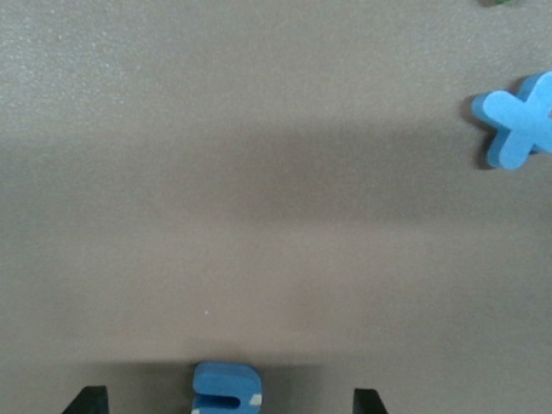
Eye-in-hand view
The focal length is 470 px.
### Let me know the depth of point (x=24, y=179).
145 mm.

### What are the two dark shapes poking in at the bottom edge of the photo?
They look like the tips of the gripper's fingers.

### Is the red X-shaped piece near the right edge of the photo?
There is an X-shaped piece near the right edge, but it is blue, not red.

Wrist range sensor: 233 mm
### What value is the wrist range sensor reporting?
233 mm

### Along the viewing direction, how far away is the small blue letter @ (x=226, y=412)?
158 mm.

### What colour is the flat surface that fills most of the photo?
Greyish beige

